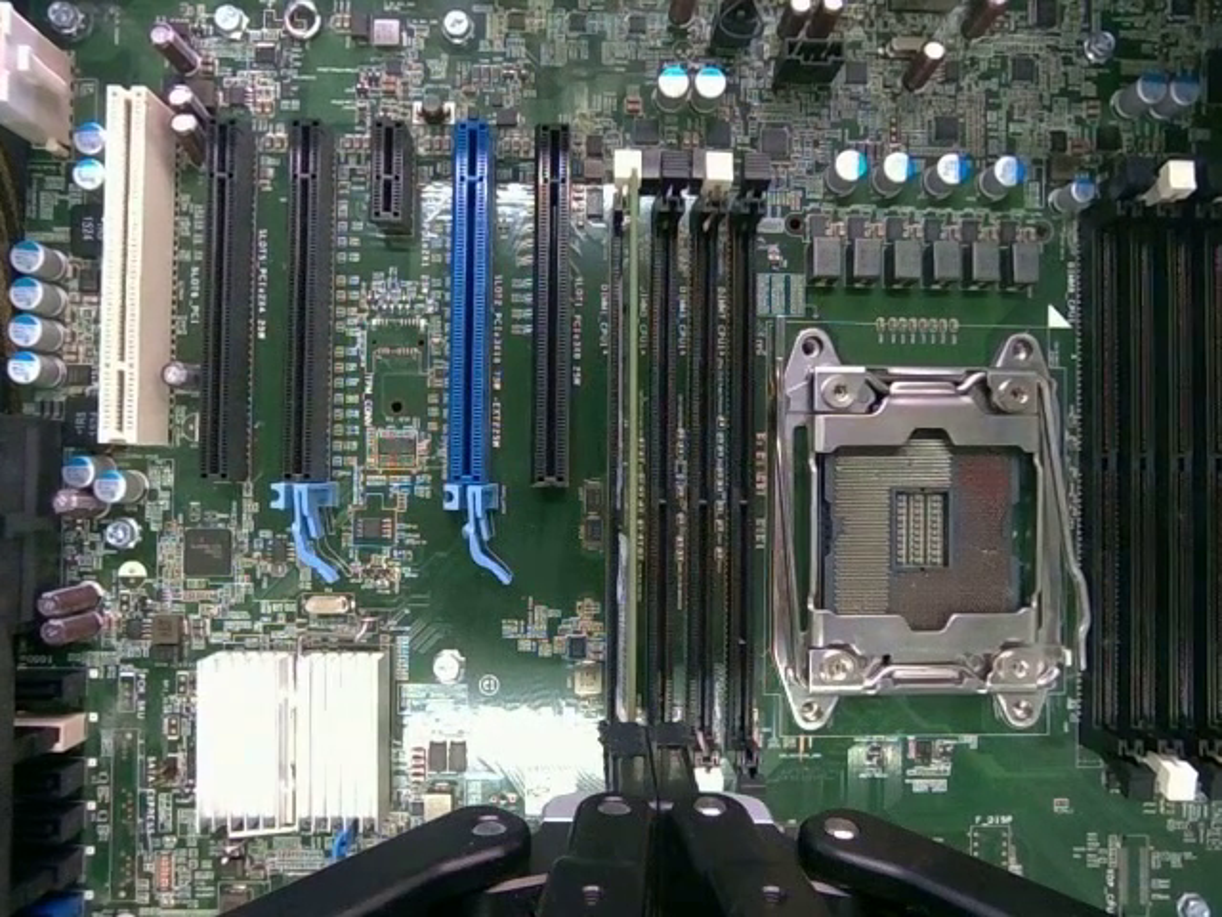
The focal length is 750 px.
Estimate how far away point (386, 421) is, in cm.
19.2
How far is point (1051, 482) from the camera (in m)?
0.196
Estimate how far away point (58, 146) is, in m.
0.188
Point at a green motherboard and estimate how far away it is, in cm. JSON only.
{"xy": [411, 633], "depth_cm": 19.1}
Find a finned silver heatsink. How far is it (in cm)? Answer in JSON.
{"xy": [293, 738], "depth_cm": 18.1}
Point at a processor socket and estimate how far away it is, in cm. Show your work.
Pixel: (930, 526)
Edges: (929, 369), (929, 692)
Size in the image = 692 - 369 = 323 px
Real size ≈ 8.3 cm
Distance from the camera = focal length · real size / size in the image = 750 · 8.3 / 323 = 19.3 cm
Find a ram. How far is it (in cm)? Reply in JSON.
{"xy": [629, 440], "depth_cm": 18.8}
